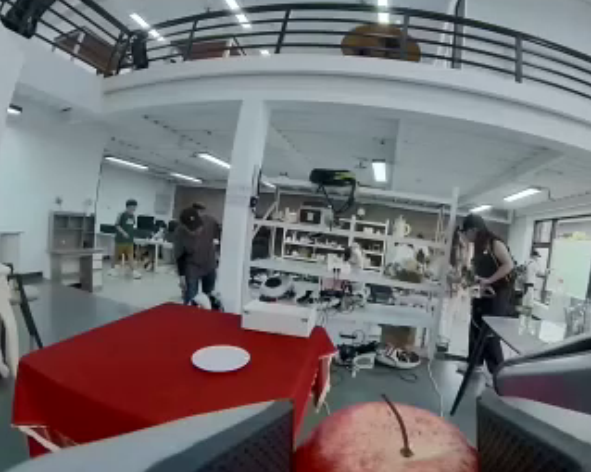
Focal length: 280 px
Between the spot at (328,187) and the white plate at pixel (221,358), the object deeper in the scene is the spot at (328,187).
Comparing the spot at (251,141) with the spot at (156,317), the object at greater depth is the spot at (251,141).
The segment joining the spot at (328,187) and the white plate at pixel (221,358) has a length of 2.18 m.
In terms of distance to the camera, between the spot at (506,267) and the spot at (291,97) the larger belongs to the spot at (291,97).
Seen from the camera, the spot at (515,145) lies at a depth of 2.77 m.
